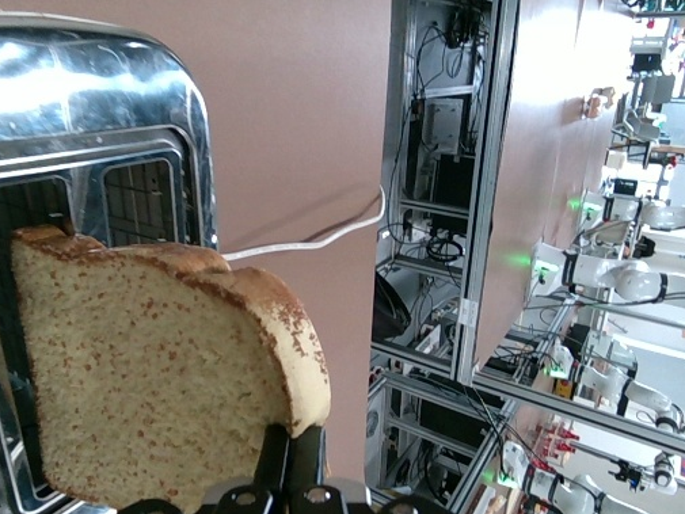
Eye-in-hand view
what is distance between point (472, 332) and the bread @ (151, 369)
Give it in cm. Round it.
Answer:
Approx. 140 centimeters
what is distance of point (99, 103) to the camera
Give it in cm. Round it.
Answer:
Approx. 20 centimeters
